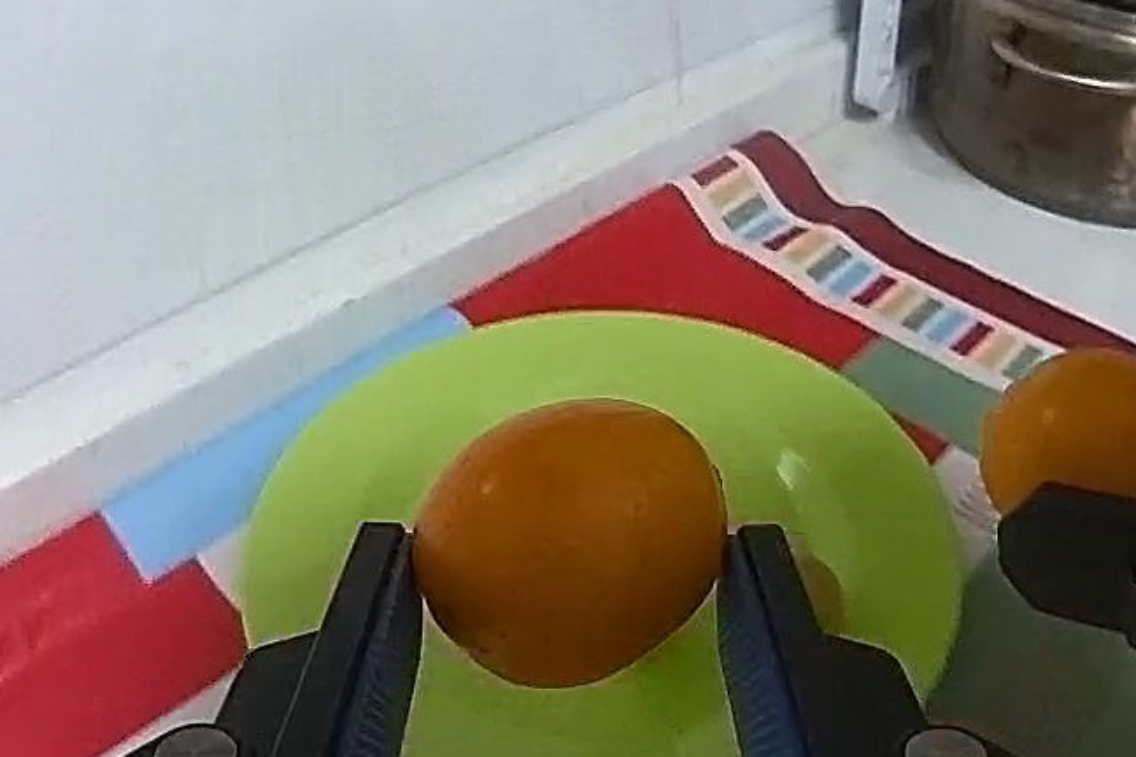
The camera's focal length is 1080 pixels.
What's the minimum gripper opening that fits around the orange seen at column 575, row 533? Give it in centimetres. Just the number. 3.4
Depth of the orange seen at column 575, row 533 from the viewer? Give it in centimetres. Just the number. 10.8
